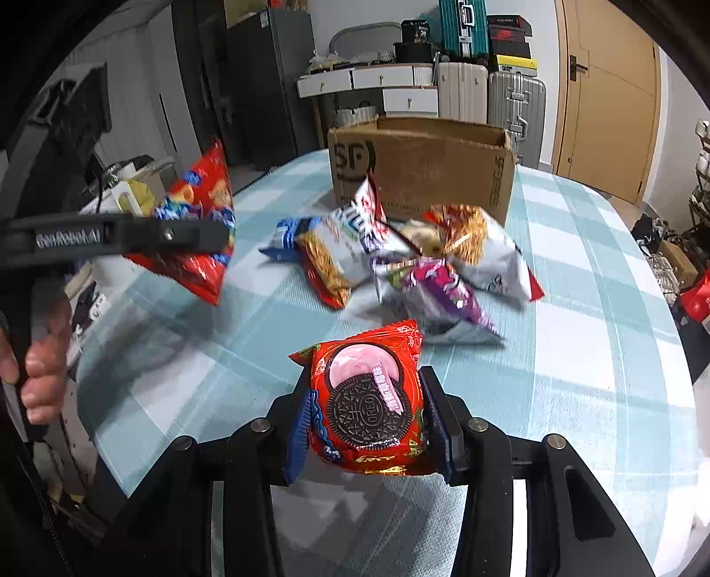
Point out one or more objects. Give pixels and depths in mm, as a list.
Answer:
- open SF cardboard box [422,164]: 234 mm
- red Oreo pack [368,391]: 93 mm

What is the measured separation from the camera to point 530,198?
0.335 meters

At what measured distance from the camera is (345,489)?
123 mm

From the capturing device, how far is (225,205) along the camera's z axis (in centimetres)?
13.7

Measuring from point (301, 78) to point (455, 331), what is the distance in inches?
80.15

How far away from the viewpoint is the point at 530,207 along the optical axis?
31.6cm

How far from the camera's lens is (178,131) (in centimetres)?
193.7

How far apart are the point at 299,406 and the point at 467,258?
0.483ft

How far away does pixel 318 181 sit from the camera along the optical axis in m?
0.432

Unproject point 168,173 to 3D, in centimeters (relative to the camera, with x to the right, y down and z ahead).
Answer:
(-125.2, -83.4, 121.6)

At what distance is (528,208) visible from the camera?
0.313 meters

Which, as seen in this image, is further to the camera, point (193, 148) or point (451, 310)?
point (193, 148)

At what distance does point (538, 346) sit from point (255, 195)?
47.8 centimetres

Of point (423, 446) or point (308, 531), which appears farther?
point (308, 531)

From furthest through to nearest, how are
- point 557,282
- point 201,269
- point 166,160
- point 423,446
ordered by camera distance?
point 166,160, point 557,282, point 201,269, point 423,446

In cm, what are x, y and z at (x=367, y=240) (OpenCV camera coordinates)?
(0.0, -4.6, 19.0)

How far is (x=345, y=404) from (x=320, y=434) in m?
0.014

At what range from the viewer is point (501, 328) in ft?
0.610
